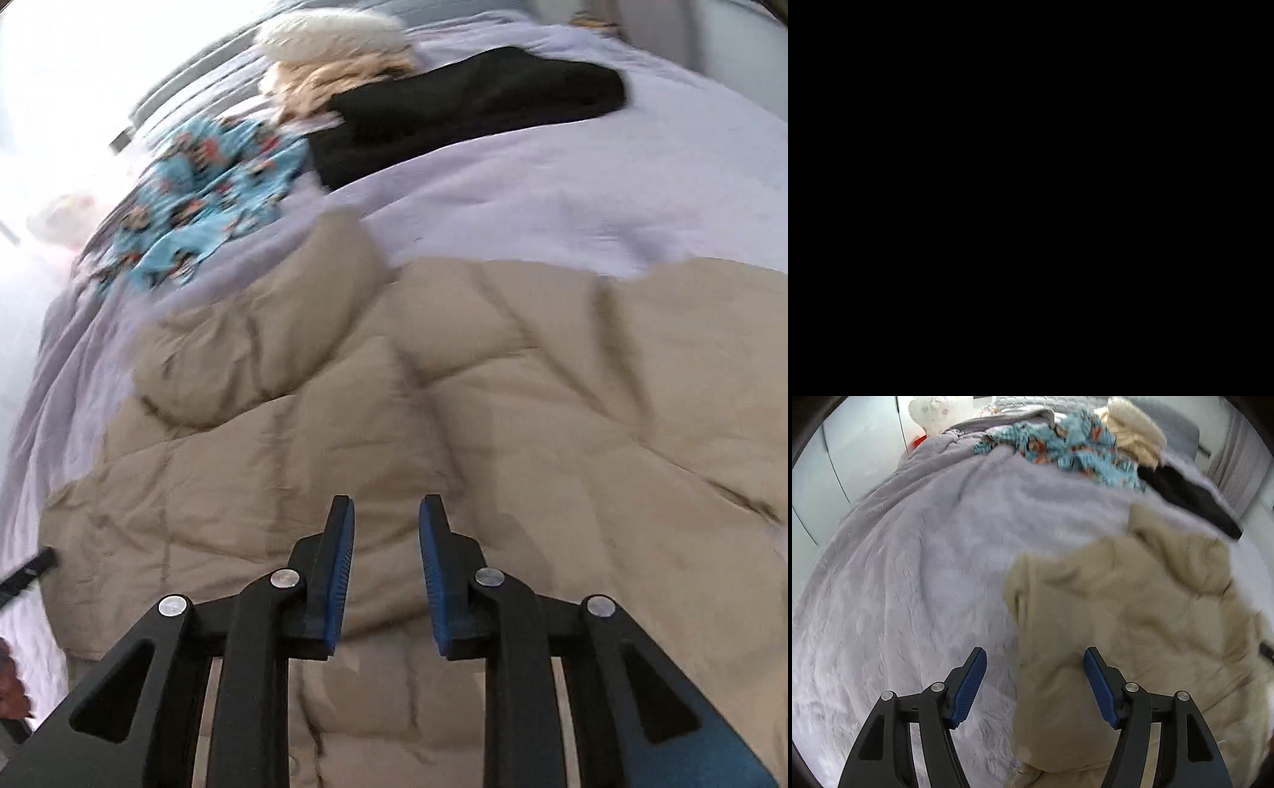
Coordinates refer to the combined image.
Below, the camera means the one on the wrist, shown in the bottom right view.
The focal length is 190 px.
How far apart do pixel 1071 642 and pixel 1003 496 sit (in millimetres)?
295

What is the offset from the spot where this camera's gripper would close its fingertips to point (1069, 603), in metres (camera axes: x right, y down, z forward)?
(0.028, -0.033, 0.010)

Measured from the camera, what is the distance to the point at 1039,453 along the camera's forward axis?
404 mm

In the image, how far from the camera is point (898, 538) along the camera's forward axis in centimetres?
21.8

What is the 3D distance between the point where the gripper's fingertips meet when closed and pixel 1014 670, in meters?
0.040

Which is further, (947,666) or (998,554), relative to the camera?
(998,554)

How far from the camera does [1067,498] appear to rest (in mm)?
299

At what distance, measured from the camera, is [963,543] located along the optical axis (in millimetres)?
232

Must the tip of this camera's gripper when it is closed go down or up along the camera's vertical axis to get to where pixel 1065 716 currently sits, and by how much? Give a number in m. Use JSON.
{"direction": "down", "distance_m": 0.041}

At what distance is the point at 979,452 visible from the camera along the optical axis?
42.7cm

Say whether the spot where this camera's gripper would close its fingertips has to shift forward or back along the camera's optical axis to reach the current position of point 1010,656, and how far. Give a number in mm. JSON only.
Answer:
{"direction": "forward", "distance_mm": 32}

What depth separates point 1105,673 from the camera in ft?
0.282

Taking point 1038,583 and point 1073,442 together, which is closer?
point 1038,583

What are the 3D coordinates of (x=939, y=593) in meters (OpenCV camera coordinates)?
(-0.104, -0.009, 0.190)

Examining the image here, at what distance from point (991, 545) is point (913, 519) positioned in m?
0.150

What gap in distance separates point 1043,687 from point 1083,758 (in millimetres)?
62

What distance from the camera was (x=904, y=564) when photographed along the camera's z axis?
20.0 centimetres

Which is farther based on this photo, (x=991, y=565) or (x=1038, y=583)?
(x=991, y=565)

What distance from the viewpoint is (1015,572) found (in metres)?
0.146

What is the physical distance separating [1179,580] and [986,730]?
28.4 centimetres

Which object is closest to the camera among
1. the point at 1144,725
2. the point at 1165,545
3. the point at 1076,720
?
the point at 1144,725

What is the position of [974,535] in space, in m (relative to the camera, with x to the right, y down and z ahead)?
(-0.083, -0.092, 0.242)

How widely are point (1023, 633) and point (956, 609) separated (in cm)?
9.2

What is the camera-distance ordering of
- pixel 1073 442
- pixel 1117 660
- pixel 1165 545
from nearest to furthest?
pixel 1117 660, pixel 1165 545, pixel 1073 442

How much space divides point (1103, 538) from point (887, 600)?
0.880 ft

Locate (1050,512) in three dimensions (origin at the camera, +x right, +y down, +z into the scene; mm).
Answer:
(29, -143, 278)

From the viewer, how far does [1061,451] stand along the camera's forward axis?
0.389 metres
